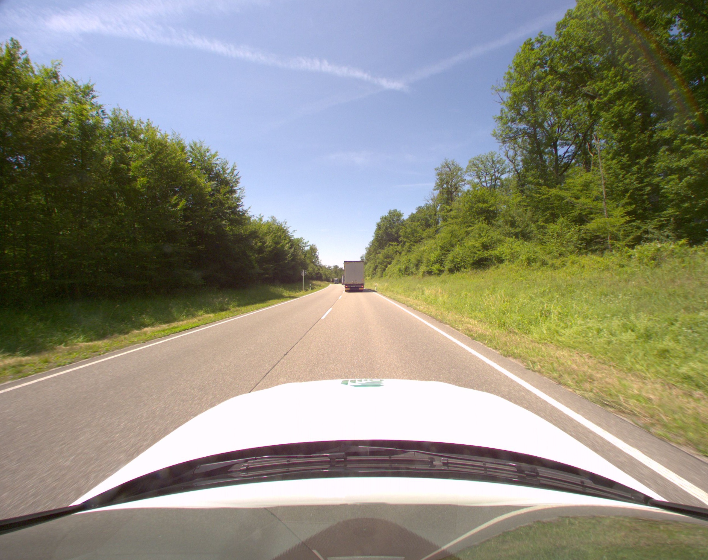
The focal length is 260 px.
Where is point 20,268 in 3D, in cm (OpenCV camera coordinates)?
(-1346, -39, 1054)

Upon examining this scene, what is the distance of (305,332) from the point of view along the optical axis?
7.84 metres

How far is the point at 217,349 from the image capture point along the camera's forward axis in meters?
6.11

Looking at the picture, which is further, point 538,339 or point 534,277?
point 534,277

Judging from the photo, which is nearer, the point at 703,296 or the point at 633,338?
the point at 633,338

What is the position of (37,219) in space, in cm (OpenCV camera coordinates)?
(-1285, -232, 1058)

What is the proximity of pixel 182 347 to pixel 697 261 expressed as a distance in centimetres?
1543

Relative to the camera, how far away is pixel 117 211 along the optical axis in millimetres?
13854

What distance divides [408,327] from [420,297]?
12.0m

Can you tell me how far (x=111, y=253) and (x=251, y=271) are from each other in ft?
45.8

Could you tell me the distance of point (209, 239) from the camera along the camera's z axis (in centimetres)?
2540

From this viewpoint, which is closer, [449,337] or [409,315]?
[449,337]

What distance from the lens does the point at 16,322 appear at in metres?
7.93

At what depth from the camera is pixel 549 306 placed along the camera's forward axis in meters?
8.97

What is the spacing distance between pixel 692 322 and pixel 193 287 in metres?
26.6

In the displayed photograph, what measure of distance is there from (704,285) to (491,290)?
8.76 metres

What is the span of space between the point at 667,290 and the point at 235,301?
2121 cm

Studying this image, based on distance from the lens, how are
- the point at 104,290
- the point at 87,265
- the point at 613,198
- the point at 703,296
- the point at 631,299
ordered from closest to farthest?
the point at 703,296, the point at 631,299, the point at 87,265, the point at 104,290, the point at 613,198

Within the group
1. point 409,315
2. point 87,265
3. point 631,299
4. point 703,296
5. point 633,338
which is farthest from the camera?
point 87,265

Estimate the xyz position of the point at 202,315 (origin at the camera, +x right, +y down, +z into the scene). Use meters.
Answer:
(-7.81, 1.82, 13.25)

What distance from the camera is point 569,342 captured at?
20.1 feet

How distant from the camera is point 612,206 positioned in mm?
15659

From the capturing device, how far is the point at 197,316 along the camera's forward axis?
12663mm
